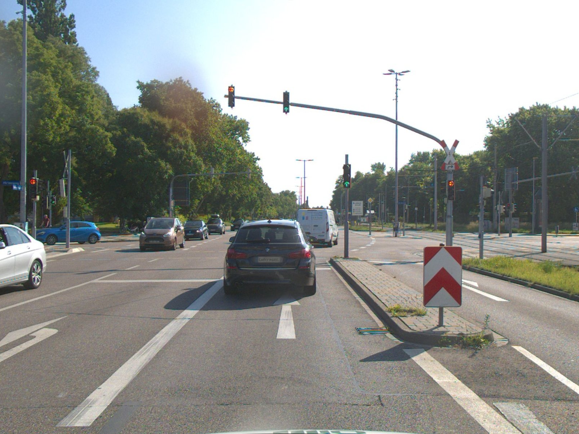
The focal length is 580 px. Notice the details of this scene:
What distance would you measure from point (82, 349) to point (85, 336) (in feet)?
2.44

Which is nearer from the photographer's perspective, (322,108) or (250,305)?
(250,305)

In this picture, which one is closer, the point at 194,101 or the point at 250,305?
the point at 250,305

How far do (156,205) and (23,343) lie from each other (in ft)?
173

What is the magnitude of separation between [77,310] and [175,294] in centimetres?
237

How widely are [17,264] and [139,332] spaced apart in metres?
5.65

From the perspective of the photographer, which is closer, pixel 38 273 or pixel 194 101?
pixel 38 273

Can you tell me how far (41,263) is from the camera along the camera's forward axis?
44.0 feet

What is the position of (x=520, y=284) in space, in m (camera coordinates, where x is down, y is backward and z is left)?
(1.59, -14.52, -5.74)

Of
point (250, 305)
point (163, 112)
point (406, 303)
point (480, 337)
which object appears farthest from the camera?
point (163, 112)

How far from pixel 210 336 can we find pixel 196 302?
313 centimetres

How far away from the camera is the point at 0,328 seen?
27.1 ft

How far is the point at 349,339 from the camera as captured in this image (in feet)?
24.7

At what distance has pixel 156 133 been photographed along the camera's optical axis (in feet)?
182

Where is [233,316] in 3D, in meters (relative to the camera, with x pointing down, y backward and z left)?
(1.50, -9.22, 0.89)

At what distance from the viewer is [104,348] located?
6903 mm

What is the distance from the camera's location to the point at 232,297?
1123 cm

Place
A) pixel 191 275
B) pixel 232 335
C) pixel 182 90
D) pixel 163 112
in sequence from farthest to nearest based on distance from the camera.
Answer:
pixel 182 90, pixel 163 112, pixel 191 275, pixel 232 335

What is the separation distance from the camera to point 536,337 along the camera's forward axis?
24.6ft

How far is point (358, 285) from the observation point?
12770 mm

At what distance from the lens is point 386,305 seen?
947cm

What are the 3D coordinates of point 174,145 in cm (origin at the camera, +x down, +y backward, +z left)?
(-645, -5561, 1091)

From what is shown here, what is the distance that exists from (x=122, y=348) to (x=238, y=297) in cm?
456
